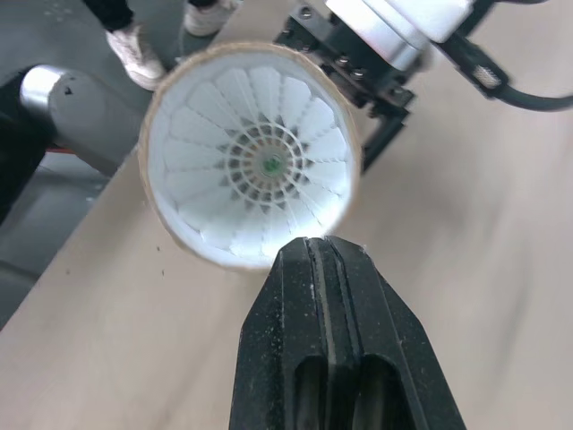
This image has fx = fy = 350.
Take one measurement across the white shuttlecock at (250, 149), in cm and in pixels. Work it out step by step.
Actual size ~ 7.0 cm
Edge pixels: (152, 206), (342, 97)
Size in pixels = sqrt((342 - 152)**2 + (206 - 97)**2) = 219 px
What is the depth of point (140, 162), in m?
0.107
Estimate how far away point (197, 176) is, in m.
0.129
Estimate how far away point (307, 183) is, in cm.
14.1
